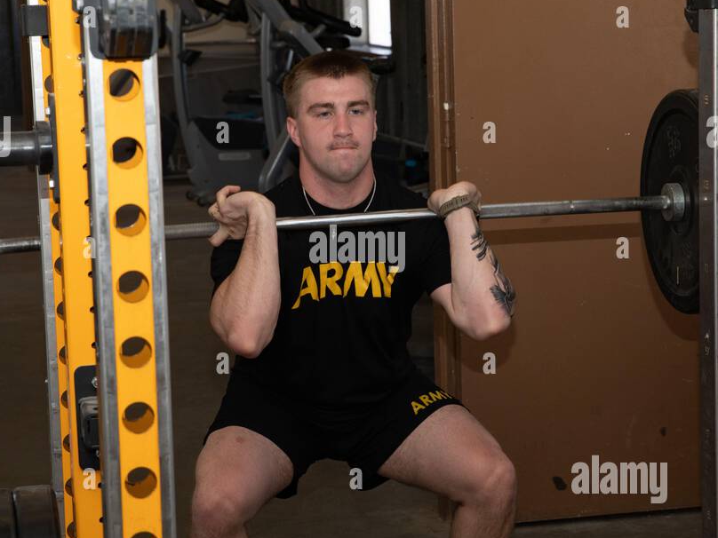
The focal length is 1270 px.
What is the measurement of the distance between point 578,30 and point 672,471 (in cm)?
113

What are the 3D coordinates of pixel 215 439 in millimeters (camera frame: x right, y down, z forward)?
(-253, 301, 2235)

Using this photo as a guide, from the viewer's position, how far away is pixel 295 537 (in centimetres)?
316

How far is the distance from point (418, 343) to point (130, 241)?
3.64 meters

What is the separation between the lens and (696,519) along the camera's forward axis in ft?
10.5

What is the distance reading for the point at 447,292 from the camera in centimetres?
235

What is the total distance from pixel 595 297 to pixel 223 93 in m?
6.16

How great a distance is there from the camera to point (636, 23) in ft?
10.0

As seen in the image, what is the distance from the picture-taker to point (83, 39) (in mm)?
1319

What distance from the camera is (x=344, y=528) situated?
322 centimetres

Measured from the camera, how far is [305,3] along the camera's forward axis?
6911 millimetres

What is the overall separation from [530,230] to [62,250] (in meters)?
1.72

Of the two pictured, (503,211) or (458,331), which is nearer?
(503,211)

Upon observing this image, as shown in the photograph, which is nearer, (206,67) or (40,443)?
(40,443)

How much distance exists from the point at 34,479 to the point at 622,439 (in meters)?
1.63

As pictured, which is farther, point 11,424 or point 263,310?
point 11,424

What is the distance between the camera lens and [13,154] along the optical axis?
1534 mm

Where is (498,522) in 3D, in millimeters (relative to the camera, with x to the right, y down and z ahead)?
(247, 450, 2249)

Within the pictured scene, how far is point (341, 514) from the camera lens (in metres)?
3.33

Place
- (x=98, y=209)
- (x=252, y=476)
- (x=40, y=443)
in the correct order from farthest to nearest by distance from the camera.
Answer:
(x=40, y=443) > (x=252, y=476) > (x=98, y=209)

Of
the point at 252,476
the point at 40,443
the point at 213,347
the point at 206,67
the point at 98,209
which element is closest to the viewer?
the point at 98,209

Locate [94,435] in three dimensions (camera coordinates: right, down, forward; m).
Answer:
(-0.39, 0.24, 1.86)

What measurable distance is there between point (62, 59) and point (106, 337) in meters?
0.41
